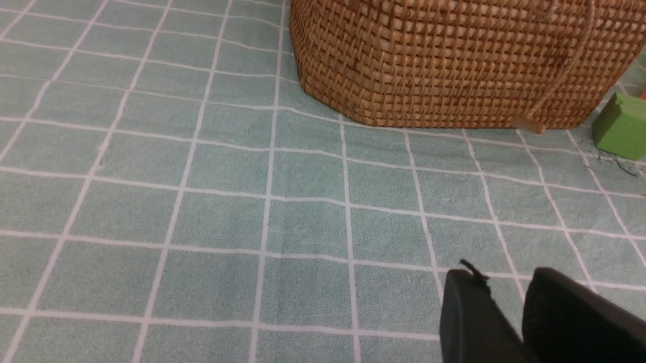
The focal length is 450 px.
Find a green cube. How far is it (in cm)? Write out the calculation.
Location: (620, 122)
Edge pixels: (618, 92), (618, 156)
Size in pixels = 156 - 92 = 64 px
True size ~ 5.1 cm
Distance = focal length * true size / size in pixels = 450 * 5.1 / 64 = 35.9 cm
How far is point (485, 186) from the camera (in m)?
0.311
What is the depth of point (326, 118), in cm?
32.8
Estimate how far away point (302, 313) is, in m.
0.217
